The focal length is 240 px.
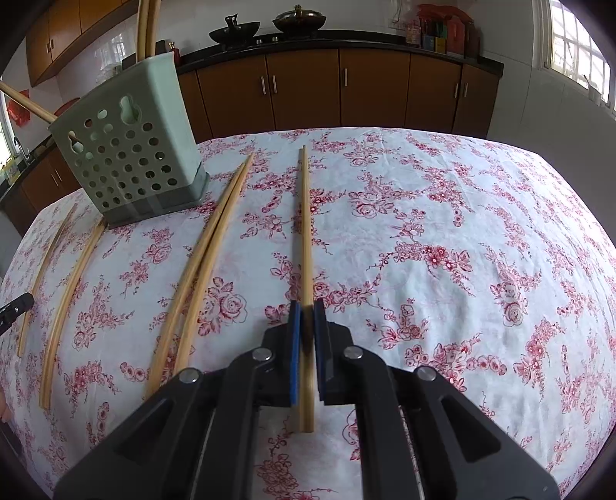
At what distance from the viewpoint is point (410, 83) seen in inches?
39.96

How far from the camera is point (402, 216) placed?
0.178 metres

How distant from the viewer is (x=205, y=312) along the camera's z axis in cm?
13.2

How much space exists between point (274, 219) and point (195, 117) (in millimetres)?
1313

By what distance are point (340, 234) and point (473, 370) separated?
0.128 metres

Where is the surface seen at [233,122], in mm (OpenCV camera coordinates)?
(-420, -728, 1154)

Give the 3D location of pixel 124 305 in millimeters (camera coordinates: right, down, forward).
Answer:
(-136, 41, 135)

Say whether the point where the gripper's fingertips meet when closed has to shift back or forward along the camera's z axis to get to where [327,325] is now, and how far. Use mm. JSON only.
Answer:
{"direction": "back", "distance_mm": 31}

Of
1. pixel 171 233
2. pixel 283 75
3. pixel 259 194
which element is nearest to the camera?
pixel 171 233

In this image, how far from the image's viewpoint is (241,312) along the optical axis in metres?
0.132

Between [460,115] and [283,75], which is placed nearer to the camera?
[283,75]

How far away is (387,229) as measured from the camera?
0.555 feet

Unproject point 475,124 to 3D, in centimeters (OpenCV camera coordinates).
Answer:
(119.2, -89.7, 118.2)

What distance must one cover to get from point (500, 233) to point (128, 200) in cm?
35.1

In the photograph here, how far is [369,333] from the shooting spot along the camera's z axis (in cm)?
12.0

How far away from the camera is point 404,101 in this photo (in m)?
1.111

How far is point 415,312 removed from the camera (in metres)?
0.124

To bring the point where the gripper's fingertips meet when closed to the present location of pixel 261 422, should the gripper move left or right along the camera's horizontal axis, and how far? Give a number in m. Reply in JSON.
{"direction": "left", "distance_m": 0.023}

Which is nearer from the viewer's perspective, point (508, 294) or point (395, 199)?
point (508, 294)

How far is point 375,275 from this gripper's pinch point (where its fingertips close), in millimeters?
49

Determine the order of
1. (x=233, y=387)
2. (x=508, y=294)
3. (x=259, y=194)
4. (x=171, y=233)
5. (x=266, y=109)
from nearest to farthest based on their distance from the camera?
(x=233, y=387)
(x=508, y=294)
(x=171, y=233)
(x=259, y=194)
(x=266, y=109)

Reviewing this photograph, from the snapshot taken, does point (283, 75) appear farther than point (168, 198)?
Yes

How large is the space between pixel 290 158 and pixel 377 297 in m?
0.179

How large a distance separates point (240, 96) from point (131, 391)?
4.395ft

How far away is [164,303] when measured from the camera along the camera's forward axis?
0.136 metres

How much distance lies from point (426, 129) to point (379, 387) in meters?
1.640

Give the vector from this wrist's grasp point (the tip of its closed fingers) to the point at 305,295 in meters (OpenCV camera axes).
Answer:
(-0.002, -0.011, 0.005)
